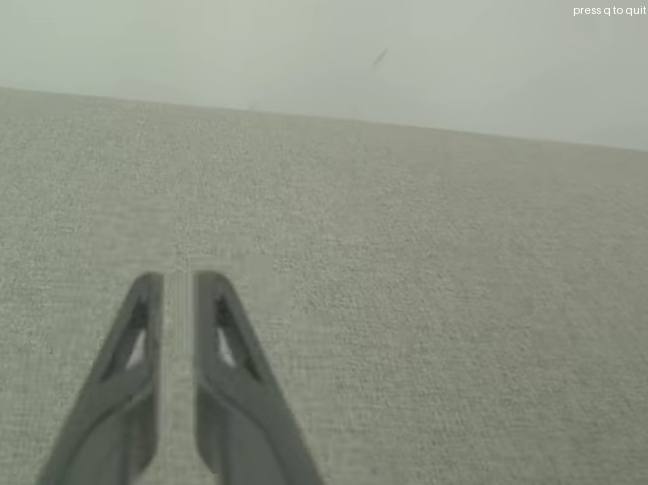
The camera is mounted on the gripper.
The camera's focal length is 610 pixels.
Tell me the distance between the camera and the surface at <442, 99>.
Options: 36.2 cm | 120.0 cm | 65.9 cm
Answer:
65.9 cm
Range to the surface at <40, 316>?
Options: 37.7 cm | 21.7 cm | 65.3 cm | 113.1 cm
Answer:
21.7 cm
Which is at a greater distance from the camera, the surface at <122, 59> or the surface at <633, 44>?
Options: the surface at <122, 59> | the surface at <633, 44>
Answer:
the surface at <633, 44>
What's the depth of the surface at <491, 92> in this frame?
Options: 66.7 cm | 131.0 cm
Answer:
66.7 cm
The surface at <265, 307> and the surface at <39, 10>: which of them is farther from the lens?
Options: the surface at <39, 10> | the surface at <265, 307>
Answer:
the surface at <39, 10>
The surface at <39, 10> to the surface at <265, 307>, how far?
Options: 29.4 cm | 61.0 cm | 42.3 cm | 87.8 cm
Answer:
42.3 cm
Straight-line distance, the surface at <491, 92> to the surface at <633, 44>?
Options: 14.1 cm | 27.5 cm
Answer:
14.1 cm
